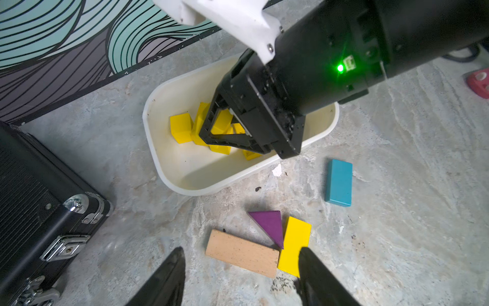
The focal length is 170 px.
lateral move to align with the white tub at (196, 171) = left: 7 cm
alignment offset from the gripper's centerline to the yellow cube at (180, 121) = left: 9 cm, up: 1 cm
the white tub at (196, 171) distance from lens = 26 cm
tool tip to the yellow cube at (180, 121) along axis = 19 cm
